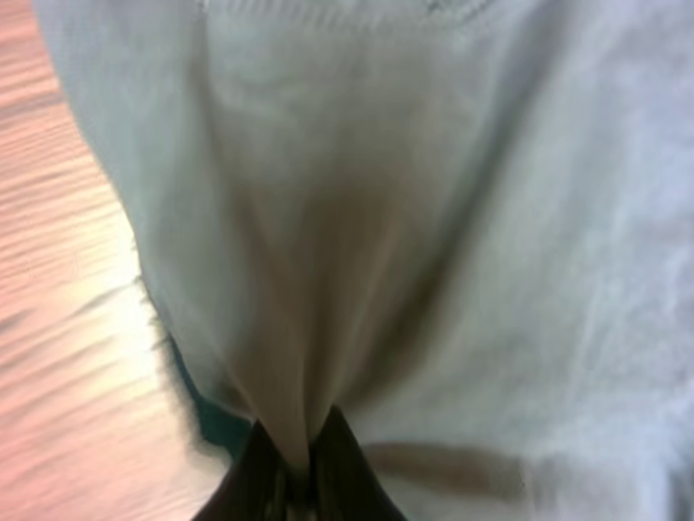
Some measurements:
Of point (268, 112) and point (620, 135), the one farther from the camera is point (620, 135).
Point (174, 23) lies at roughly 19.4 centimeters from the camera.
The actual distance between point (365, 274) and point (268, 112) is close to 8.3 centimeters.
